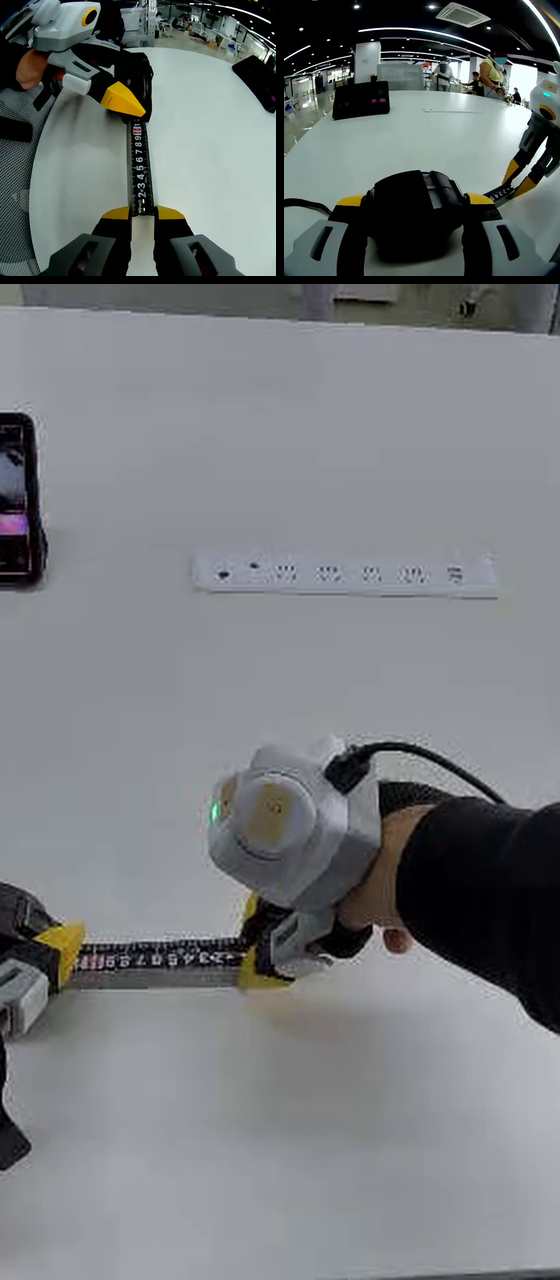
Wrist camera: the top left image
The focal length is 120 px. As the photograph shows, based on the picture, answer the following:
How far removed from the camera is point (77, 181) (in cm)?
14.1

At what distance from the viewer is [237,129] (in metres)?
0.171

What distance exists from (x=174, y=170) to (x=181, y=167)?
1.1 centimetres

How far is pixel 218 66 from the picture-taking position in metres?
0.290

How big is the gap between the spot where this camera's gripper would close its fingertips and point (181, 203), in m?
0.043

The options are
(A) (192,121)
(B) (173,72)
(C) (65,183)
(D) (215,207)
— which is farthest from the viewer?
(B) (173,72)

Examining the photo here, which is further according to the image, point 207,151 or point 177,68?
point 177,68

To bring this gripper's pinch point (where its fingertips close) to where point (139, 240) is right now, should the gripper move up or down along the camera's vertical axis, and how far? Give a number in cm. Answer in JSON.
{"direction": "down", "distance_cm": 4.7}

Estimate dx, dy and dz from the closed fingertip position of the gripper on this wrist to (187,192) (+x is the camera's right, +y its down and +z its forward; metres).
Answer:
(0.051, -0.004, 0.008)

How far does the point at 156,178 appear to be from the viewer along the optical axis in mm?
141

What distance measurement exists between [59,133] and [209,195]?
25.2 centimetres

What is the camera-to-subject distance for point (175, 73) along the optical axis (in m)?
0.252

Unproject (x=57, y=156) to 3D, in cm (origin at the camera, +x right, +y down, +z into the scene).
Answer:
(-12.8, 2.6, 16.1)

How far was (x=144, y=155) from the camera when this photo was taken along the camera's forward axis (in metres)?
0.126

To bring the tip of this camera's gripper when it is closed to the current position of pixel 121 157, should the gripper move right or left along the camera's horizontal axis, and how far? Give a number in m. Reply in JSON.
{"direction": "left", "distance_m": 0.032}

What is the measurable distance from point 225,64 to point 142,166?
493mm

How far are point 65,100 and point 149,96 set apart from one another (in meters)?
0.196

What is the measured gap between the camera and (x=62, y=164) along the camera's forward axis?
154 mm

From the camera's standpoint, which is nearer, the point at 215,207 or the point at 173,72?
the point at 215,207

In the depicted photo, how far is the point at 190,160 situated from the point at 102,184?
0.119m

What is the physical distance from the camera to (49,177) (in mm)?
144

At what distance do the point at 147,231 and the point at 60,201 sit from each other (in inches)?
4.79

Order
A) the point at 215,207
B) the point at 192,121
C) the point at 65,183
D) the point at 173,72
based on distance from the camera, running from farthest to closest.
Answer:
the point at 173,72, the point at 192,121, the point at 65,183, the point at 215,207

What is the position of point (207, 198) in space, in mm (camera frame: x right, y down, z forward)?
(88, 76, 123)

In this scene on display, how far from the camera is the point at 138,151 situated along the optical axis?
0.423 ft

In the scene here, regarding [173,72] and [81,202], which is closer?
[81,202]

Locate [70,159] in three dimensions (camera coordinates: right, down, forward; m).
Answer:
(-0.100, 0.030, 0.158)
